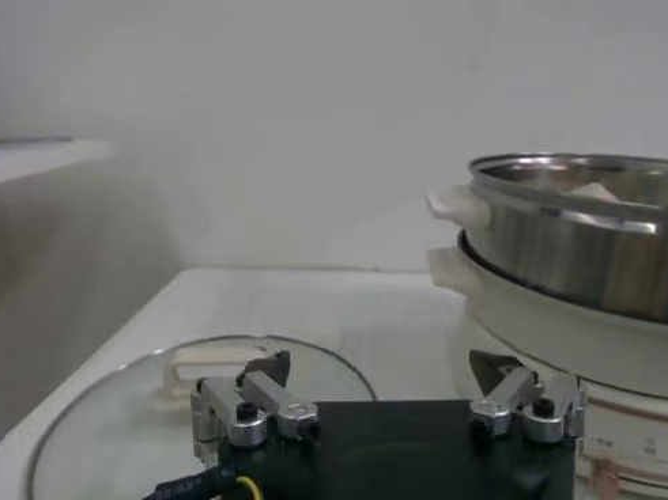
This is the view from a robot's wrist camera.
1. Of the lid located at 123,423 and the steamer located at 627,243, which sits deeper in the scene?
lid
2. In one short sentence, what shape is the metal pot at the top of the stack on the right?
It is round, with an open top.
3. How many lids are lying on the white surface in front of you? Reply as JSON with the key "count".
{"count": 1}
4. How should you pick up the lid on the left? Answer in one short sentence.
Grip it by the cream handle on top and lift it gently, keeping it level.
